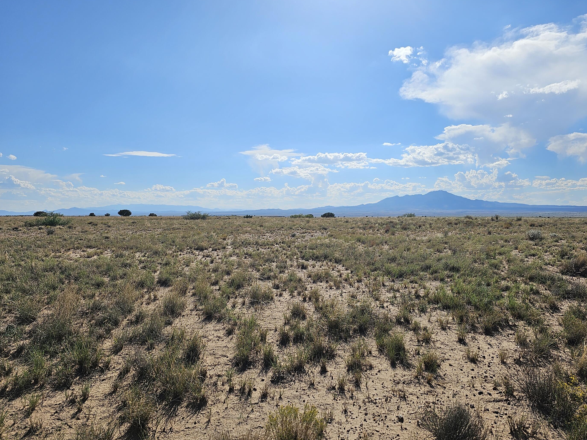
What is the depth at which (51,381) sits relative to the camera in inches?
206

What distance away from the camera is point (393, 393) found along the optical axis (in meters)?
4.80

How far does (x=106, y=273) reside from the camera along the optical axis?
11.6 m

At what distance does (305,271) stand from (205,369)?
7.54 meters

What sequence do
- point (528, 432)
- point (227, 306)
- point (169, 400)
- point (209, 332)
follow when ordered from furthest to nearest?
1. point (227, 306)
2. point (209, 332)
3. point (169, 400)
4. point (528, 432)

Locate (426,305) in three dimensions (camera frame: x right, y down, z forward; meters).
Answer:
(4.38, 2.83, 8.29)

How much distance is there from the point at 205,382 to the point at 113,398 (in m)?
1.57

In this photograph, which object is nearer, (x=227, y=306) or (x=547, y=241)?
(x=227, y=306)

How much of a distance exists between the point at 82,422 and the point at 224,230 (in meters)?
22.0

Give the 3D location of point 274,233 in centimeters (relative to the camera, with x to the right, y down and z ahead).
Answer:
(-179, 135, 2491)

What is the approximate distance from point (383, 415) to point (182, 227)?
2702cm

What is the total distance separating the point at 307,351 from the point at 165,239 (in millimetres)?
17414

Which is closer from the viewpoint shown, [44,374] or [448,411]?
[448,411]

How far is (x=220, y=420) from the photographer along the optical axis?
435 cm

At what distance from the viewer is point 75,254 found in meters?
15.5

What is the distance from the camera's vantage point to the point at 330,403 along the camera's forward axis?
463 cm

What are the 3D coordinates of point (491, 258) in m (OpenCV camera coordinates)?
(10.81, 2.14, 13.54)

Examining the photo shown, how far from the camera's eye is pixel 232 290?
988 centimetres

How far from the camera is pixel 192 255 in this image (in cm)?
1571

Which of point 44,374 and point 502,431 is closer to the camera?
point 502,431

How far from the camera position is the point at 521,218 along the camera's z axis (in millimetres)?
33109

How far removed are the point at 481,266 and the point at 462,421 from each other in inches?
416

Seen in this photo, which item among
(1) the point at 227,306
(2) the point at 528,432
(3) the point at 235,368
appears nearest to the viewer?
(2) the point at 528,432
